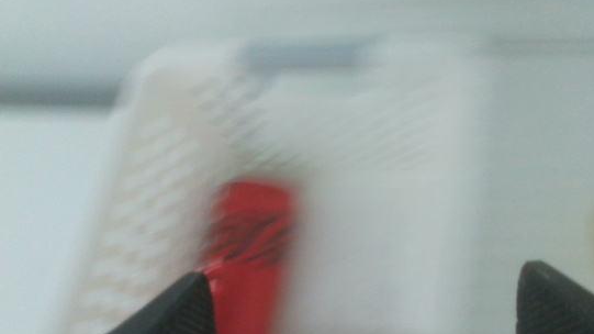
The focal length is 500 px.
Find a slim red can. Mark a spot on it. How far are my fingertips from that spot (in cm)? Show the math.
Where the fingertips would meet: at (368, 304), depth ≈ 11.9 cm
Slim red can: at (251, 265), depth ≈ 34.5 cm
Forward = object depth - fingertip depth = 34.5 - 11.9 = 22.6 cm
Right of the fingertips ≈ -7.3 cm
Down from the fingertips ≈ 3.1 cm
Distance = √(forward² + right² + down²) = √(22.6² + (-7.3)² + 3.1²) = 24.0 cm
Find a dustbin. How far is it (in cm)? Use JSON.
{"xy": [328, 197], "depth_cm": 36.9}
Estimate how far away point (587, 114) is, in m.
0.363
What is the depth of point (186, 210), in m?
0.327
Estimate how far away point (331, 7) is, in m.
0.373
